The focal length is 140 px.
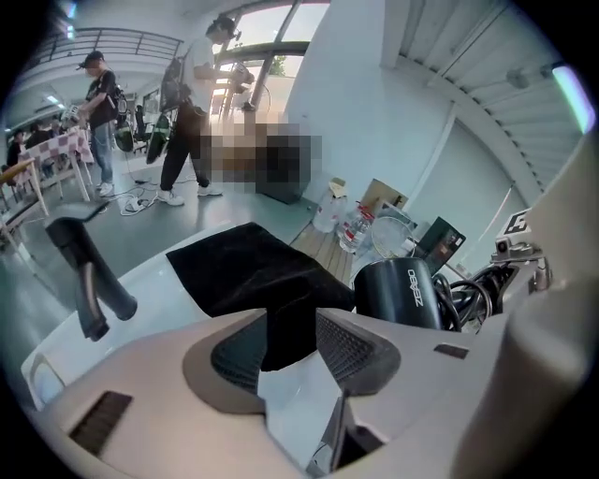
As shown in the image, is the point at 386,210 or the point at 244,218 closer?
the point at 244,218

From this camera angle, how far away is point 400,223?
4.999 feet

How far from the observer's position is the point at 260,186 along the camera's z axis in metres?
1.818

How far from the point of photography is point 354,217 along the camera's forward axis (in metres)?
1.710

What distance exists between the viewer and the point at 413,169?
1599 millimetres

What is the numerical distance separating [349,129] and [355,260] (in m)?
1.893

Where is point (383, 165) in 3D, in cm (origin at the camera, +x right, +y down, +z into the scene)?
(124.8, -108.8, 174.5)

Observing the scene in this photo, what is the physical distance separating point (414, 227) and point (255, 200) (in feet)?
6.592

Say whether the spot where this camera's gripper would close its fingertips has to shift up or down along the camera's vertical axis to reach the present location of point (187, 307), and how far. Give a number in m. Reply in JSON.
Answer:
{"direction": "down", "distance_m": 0.061}

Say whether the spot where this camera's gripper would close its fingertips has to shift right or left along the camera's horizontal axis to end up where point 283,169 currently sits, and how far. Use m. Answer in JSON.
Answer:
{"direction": "left", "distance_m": 0.188}

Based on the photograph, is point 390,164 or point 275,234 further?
point 390,164

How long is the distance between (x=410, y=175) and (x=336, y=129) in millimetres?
1287

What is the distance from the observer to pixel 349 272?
59.41 inches

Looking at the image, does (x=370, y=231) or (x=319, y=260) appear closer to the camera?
(x=319, y=260)

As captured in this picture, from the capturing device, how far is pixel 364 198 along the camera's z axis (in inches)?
81.02

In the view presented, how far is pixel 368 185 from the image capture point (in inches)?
77.16

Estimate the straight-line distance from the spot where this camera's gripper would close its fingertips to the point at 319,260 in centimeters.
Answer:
124.1

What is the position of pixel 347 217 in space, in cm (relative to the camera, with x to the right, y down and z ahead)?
(68.1, -29.9, 186.0)

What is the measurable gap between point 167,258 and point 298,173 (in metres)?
1.616

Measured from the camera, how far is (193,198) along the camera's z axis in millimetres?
1271

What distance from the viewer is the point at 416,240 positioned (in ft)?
6.648

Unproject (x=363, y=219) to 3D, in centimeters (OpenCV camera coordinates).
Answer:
(78.4, -23.8, 158.8)

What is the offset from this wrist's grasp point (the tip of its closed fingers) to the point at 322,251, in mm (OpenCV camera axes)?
(247, 70, 1338)

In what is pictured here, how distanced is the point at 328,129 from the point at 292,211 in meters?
1.415

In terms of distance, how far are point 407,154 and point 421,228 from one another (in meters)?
1.203
